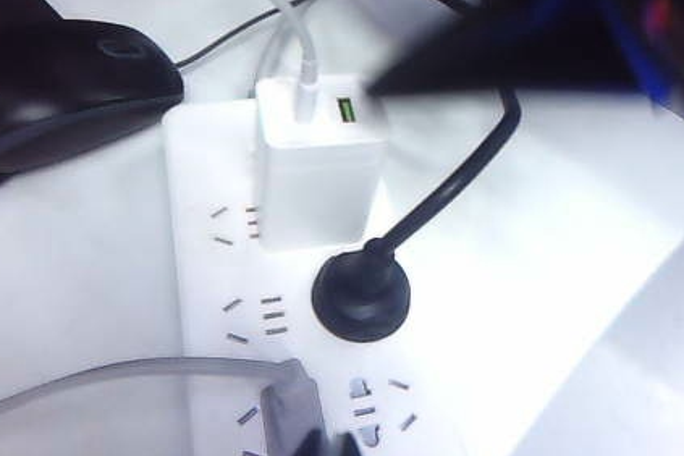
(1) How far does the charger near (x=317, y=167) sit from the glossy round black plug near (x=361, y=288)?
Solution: 5.0 centimetres
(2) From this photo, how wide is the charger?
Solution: 4.4 centimetres
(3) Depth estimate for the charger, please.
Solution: 25.8 centimetres
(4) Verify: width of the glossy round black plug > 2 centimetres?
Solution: yes
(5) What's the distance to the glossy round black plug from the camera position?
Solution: 27.2 centimetres
